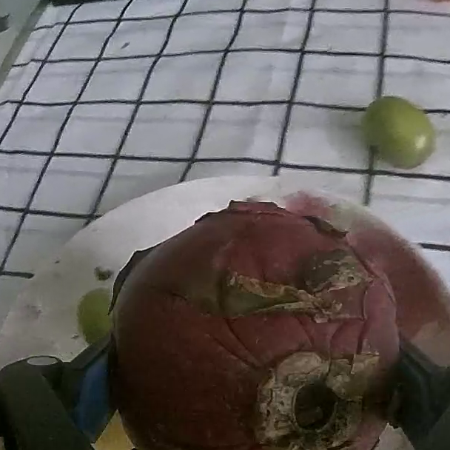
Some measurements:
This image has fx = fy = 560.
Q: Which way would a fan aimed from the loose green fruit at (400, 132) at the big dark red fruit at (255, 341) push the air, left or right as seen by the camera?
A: Left
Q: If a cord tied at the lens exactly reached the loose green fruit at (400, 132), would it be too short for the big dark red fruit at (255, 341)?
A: No
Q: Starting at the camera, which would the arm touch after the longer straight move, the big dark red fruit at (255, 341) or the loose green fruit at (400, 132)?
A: The loose green fruit
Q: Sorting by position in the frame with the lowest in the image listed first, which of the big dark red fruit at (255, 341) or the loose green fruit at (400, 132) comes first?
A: The big dark red fruit
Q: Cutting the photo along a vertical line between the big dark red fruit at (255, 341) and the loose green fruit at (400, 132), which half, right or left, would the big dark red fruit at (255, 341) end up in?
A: Left
